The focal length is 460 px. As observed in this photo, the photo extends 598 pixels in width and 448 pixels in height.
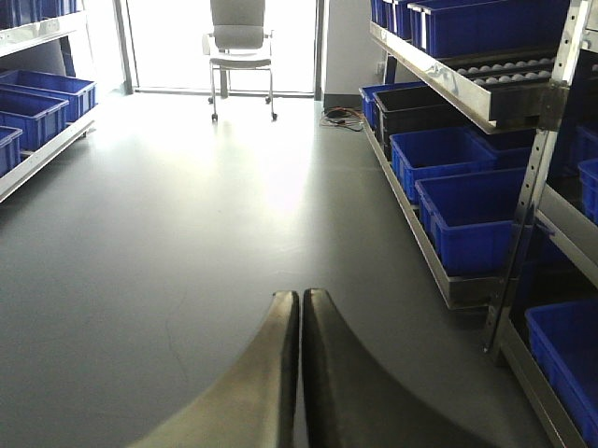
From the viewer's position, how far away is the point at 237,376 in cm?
7.8

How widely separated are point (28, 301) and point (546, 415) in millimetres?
1620

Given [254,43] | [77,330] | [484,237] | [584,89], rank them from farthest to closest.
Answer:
[254,43]
[77,330]
[484,237]
[584,89]

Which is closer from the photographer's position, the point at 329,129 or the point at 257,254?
the point at 257,254

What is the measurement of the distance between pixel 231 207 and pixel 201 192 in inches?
9.63

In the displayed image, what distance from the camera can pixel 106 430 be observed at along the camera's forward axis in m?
1.175

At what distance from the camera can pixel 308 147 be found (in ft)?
10.032

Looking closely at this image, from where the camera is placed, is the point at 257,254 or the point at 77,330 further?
the point at 257,254

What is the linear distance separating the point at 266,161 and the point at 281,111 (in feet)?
3.569

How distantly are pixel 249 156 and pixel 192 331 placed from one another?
1.596m

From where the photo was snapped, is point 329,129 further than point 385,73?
Yes

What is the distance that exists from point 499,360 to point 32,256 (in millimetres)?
1767

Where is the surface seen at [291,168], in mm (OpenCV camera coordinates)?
(-35, -240, 2755)

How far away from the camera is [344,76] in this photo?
387.2 centimetres

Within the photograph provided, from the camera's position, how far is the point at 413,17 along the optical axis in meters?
1.755

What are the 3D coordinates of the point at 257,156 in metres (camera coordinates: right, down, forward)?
(-0.256, -0.332, 2.922)

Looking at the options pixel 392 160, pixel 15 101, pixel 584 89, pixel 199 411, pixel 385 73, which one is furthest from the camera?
pixel 385 73

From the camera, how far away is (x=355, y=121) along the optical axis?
350.6 cm

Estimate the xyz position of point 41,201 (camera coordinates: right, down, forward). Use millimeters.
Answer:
(-1280, -37, 2326)

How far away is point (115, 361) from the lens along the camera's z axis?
54.47 inches

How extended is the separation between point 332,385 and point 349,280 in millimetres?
1709

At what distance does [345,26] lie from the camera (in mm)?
3695

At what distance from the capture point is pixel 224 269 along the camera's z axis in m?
1.823
